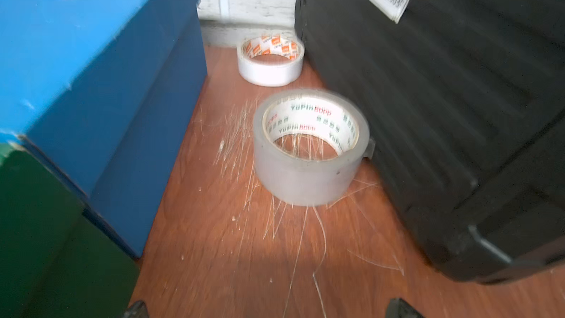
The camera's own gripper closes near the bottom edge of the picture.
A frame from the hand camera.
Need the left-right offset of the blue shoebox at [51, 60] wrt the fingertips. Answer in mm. left: 104 mm
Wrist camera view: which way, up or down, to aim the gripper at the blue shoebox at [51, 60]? up
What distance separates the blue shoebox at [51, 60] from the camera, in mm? 111 mm
